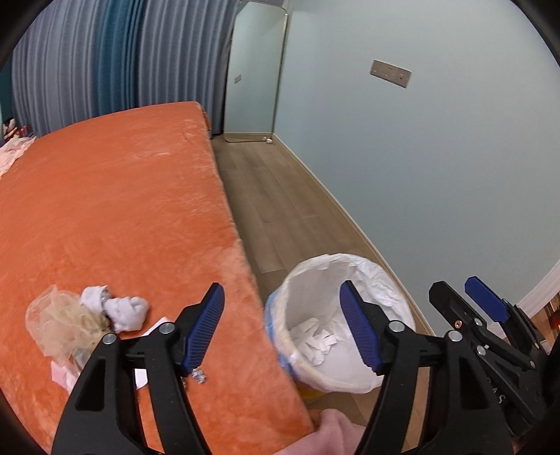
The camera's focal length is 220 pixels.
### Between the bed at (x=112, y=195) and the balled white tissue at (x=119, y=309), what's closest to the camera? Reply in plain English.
The balled white tissue is closer.

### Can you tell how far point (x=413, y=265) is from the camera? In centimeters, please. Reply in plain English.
Depth: 88.2 cm.

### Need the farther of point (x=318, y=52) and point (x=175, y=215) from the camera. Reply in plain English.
Point (x=318, y=52) is further.

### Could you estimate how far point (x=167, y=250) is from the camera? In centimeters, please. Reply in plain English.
37.0 cm or so.

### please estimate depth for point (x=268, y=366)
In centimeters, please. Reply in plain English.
The depth is 26.4 cm.

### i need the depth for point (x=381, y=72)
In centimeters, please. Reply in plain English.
Depth: 79.1 cm.

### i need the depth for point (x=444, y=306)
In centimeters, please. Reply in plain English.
About 10.5 cm from the camera.

